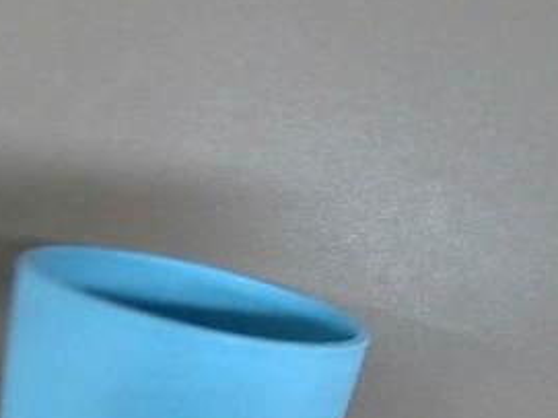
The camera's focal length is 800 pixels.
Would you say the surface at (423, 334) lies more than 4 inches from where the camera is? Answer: yes
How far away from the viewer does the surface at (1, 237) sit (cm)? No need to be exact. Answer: 21 centimeters
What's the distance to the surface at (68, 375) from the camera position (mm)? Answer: 144 millimeters
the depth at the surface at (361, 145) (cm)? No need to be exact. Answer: 22 centimeters
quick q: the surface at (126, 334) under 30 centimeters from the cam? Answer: yes
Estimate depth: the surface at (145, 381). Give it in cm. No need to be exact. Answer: 14 centimeters
